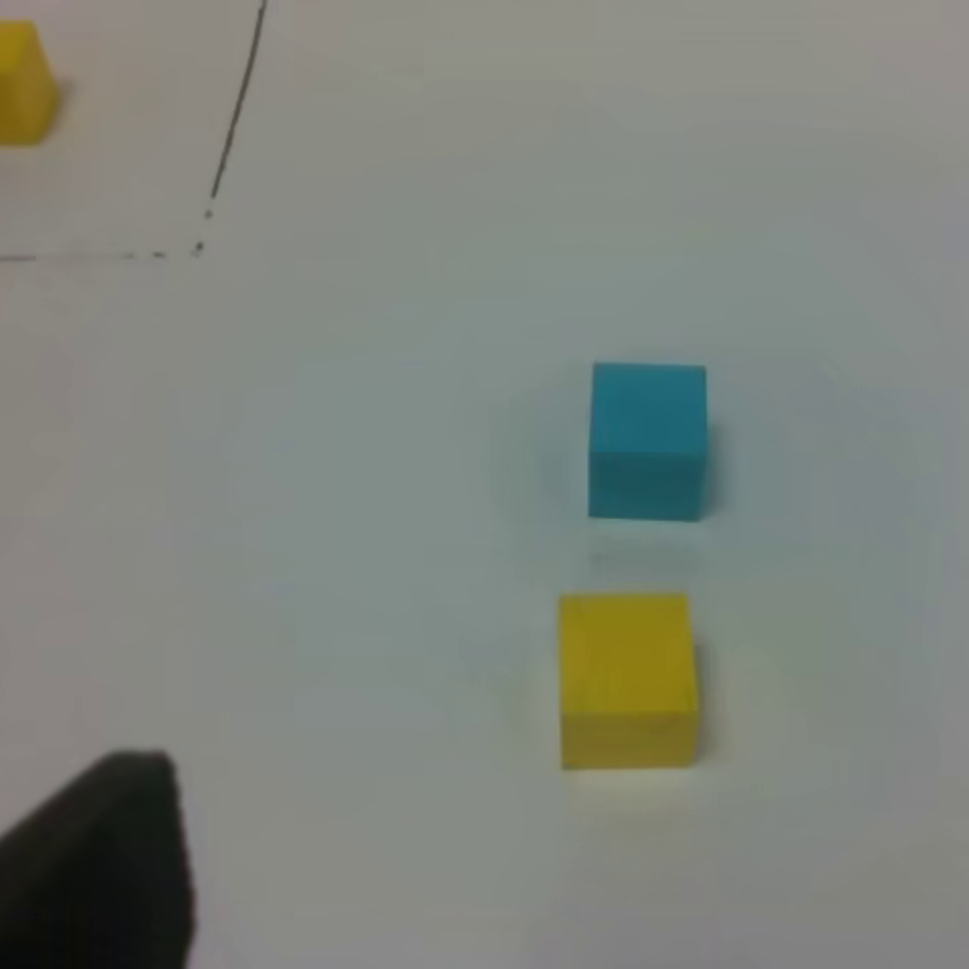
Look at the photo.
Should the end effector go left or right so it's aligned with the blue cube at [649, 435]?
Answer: right
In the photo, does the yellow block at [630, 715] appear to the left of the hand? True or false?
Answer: false
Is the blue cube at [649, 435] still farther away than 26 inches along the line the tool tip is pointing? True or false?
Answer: false
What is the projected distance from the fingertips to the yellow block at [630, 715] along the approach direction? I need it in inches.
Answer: around 8.0 inches
